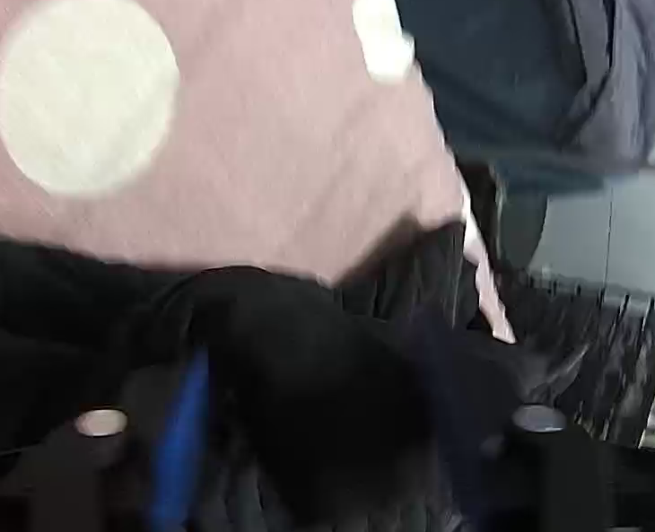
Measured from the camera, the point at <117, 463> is 7 centimeters away.
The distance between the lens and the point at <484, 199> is 110 centimeters.
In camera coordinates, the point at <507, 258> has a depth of 122 centimeters.
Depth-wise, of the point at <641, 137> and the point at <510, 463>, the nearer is the point at <510, 463>.
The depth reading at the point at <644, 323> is 120 centimeters.
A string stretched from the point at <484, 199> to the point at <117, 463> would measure 110 centimeters.
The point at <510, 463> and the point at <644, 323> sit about 135 centimeters from each other.
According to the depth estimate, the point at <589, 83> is 64 centimeters from the camera.
